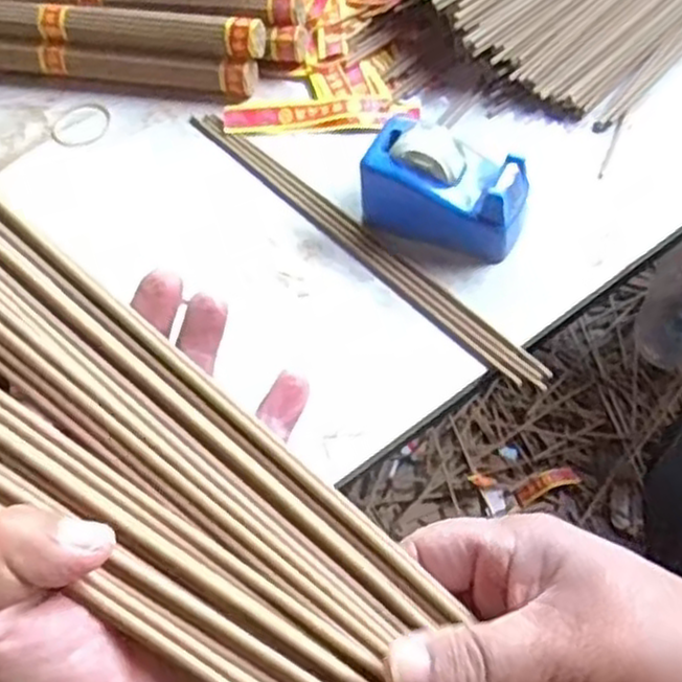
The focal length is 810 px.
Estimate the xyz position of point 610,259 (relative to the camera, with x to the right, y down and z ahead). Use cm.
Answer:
(16.5, -5.0, 49.0)

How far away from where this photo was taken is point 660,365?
2.945 feet

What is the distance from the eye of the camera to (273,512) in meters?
0.255

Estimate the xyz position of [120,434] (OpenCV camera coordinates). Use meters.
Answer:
(-0.069, 0.029, 0.254)

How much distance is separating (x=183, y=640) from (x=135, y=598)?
0.018 metres

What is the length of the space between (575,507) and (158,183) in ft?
1.795

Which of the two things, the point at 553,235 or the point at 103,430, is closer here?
the point at 103,430

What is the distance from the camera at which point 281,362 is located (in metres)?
0.474

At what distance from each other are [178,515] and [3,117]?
48.0 cm

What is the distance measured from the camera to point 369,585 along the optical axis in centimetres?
25.1

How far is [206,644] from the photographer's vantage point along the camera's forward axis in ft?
0.755

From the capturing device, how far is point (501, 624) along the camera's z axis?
23.1 cm

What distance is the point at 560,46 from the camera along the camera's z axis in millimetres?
568

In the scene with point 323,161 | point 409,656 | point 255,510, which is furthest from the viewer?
point 323,161

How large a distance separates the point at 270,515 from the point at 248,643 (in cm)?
3.9

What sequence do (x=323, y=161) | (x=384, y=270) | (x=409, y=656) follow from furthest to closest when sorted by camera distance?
(x=323, y=161), (x=384, y=270), (x=409, y=656)

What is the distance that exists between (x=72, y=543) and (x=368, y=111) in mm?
436

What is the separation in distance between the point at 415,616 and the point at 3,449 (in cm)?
13.4

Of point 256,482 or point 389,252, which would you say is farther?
point 389,252

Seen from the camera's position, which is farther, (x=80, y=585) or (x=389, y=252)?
(x=389, y=252)

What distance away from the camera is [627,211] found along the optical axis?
0.503 metres

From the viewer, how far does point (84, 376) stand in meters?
0.260

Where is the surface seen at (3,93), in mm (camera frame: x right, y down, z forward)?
(-258, -189, 639)
